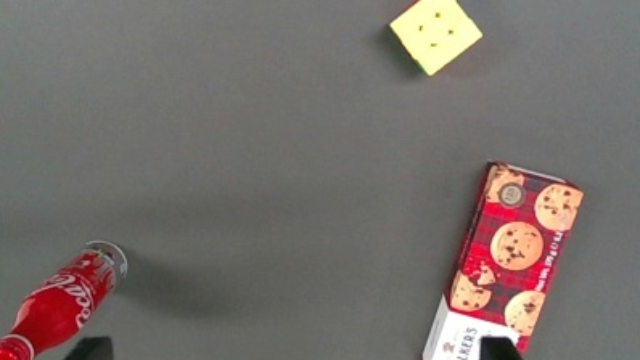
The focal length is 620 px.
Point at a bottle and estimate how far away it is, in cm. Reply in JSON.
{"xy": [58, 307], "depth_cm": 51.5}
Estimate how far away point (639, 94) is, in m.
0.58
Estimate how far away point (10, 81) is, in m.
0.59
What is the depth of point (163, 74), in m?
0.59
